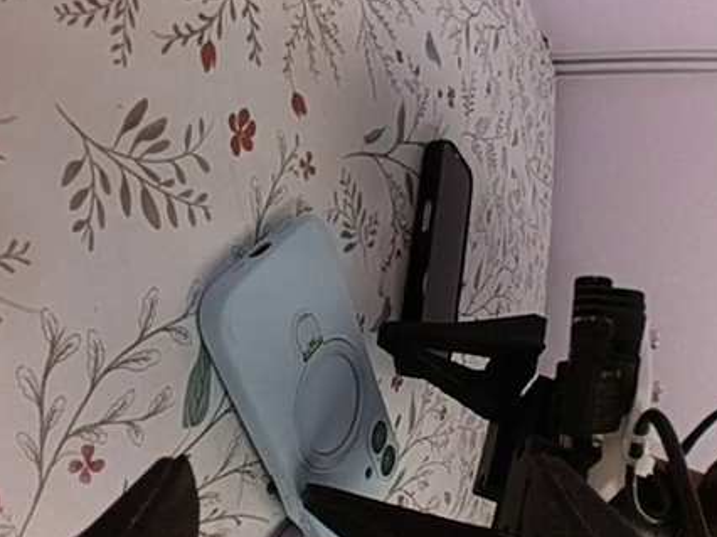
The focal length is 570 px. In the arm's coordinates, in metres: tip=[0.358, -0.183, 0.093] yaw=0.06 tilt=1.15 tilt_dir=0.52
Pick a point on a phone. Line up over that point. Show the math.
Phone: at (443, 204)
Going straight down, the gripper lands at: (59, 386)
Error right in the image: about 0.264 m
Error up in the image: about 0.039 m
Image right, in the arm's axes = (cos(yaw), sin(yaw)) = (cos(0.06), sin(0.06)) = (0.998, 0.060)
Image up, in the arm's axes = (-sin(yaw), cos(yaw)) = (-0.060, 0.998)
Move = error right * image right + error up * image up = 0.264 * (0.998, 0.060) + 0.039 * (-0.060, 0.998) = (0.261, 0.055) m
New position = tip + move = (0.358, -0.183) + (0.261, 0.055) = (0.619, -0.128) m
Length of the move = sqrt(0.261^2 + 0.055^2) = 0.267 m
Lined up to begin with (within 0.02 m)? 0.267 >= 0.02, so no
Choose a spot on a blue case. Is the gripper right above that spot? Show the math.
Blue case: at (283, 339)
Going straight down, the gripper lands at: (59, 386)
Error right in the image: about 0.088 m
Error up in the image: about -0.003 m
Image right, in the arm's axes = (cos(yaw), sin(yaw)) = (cos(0.06), sin(0.06)) = (0.998, 0.060)
Image up, in the arm's axes = (-sin(yaw), cos(yaw)) = (-0.060, 0.998)
Move = error right * image right + error up * image up = 0.088 * (0.998, 0.060) + (-0.003) * (-0.060, 0.998) = (0.088, 0.002) m
New position = tip + move = (0.358, -0.183) + (0.088, 0.002) = (0.446, -0.181) m
Length of the move = sqrt(0.088^2 + 0.002^2) = 0.088 m
Lined up (within 0.02 m)? 0.088 >= 0.02, so no
